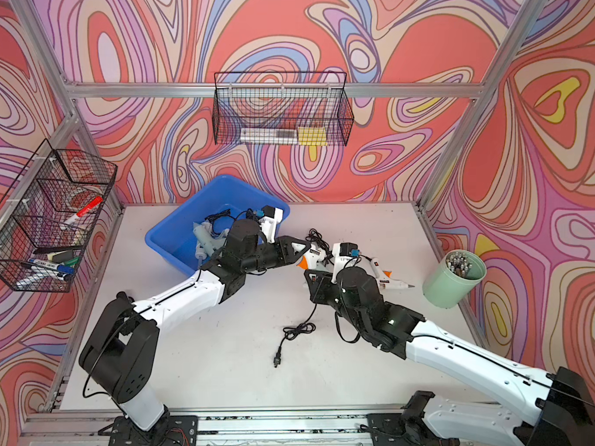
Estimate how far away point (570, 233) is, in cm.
67.7
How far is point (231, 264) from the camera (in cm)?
66.4
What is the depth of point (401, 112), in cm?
99.4
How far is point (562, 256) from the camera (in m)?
0.689
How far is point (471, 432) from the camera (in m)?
0.551
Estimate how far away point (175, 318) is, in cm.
51.3
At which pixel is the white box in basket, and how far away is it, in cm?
(276, 135), 84.8 cm
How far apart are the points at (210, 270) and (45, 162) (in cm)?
52.5
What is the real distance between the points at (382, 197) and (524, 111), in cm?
52.6
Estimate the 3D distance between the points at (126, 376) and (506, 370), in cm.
53.7
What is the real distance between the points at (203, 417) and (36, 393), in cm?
43.0
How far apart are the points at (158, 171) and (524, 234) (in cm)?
110.5
